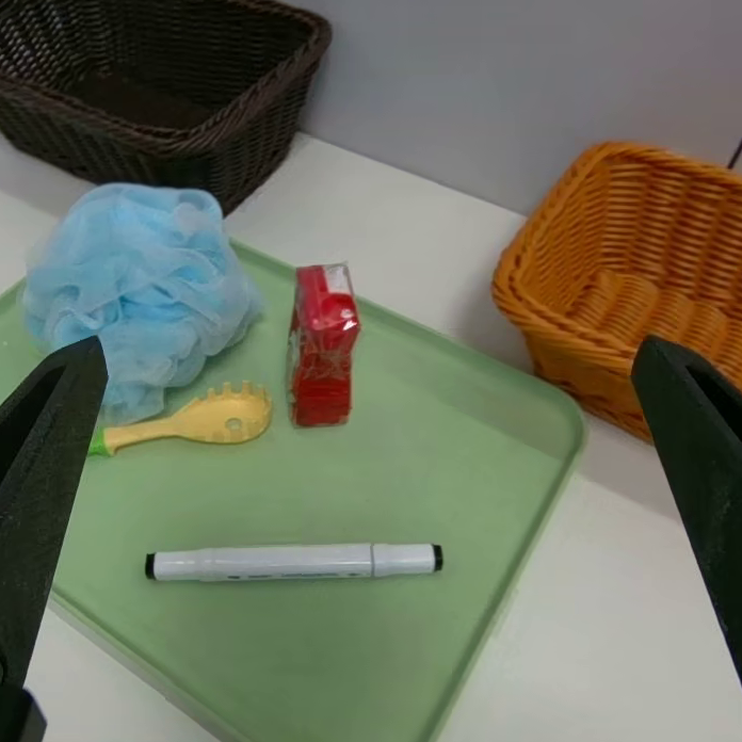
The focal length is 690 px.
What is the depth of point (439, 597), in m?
0.354
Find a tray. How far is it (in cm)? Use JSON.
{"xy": [313, 667], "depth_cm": 33.3}
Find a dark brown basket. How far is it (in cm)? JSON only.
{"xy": [138, 89], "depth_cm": 64.7}
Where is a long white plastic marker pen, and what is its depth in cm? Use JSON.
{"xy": [337, 561], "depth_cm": 35.2}
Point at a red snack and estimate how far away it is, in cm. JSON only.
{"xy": [323, 337], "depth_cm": 35.5}
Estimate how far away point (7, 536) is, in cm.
8.0
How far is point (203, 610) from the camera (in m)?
0.351
